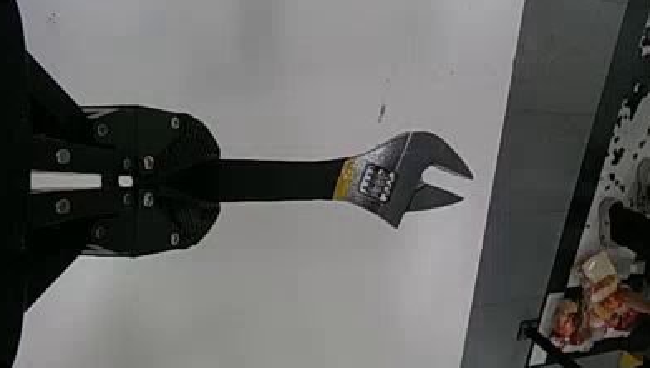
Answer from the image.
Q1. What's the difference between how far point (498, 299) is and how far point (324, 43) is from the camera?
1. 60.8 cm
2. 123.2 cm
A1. 2

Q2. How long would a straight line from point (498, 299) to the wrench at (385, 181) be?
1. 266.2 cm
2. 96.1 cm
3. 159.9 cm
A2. 3

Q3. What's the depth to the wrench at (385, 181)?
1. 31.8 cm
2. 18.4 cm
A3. 2

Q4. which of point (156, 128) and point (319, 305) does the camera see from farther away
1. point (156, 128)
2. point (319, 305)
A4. 2

